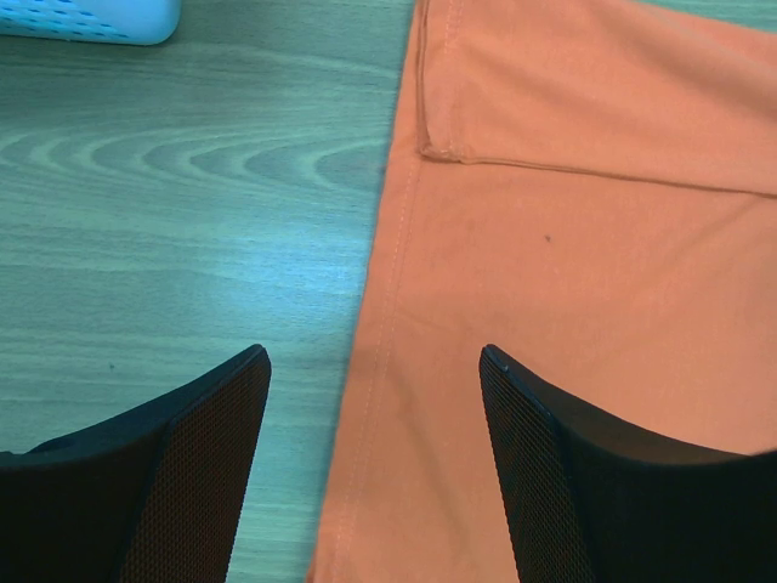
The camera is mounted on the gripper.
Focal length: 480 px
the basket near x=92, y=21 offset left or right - 12cm to the left
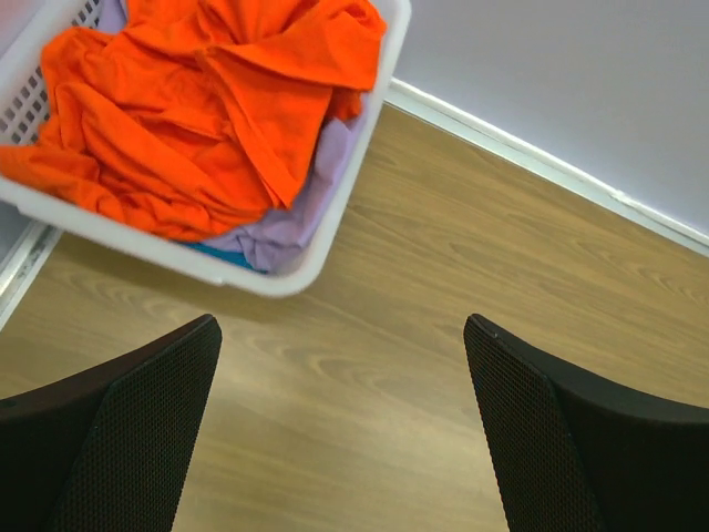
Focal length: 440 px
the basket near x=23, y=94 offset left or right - 24cm to the left
